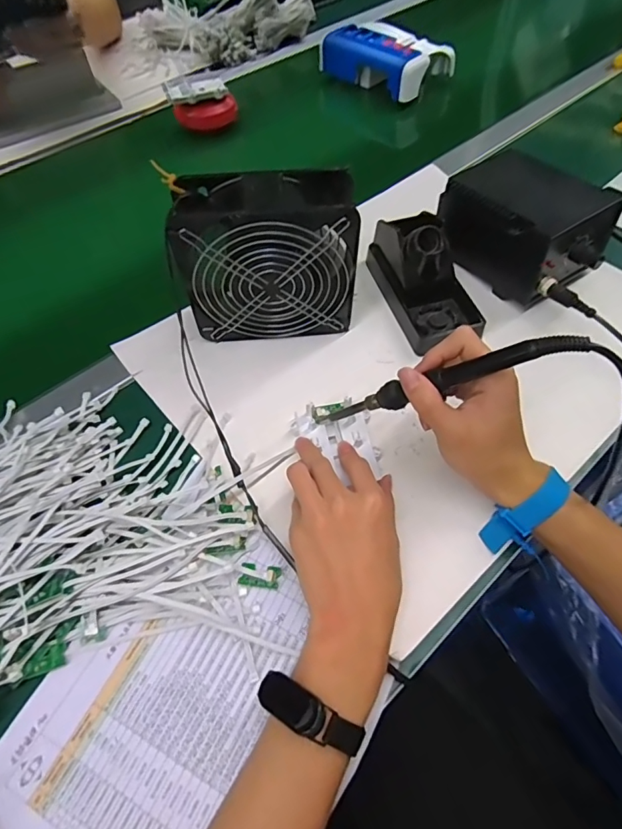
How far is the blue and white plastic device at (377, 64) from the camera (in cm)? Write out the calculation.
Edge pixels: (329, 32), (451, 76)
Physical span across the view ≈ 21.2 cm
Span in pixels = sqrt((451 - 329)^2 + (76 - 32)^2) = 130 px
Focal length ≈ 470 px
Distance from the camera = focal length * physical span / span in pixels = 470 * 21.2 / 130 = 76.6 cm
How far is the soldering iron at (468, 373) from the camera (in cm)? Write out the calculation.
Edge pixels: (314, 421), (584, 337)
Physical span across the view ≈ 20.7 cm
Span in pixels = sqrt((584 - 314)^2 + (421 - 337)^2) = 283 px
Distance from the camera = focal length * physical span / span in pixels = 470 * 20.7 / 283 = 34.4 cm
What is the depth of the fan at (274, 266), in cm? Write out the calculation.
Edge pixels: (166, 247), (358, 247)
Physical span across the view ≈ 17.8 cm
Span in pixels = 358 - 166 = 192 px
Distance from the camera = focal length * physical span / span in pixels = 470 * 17.8 / 192 = 43.6 cm
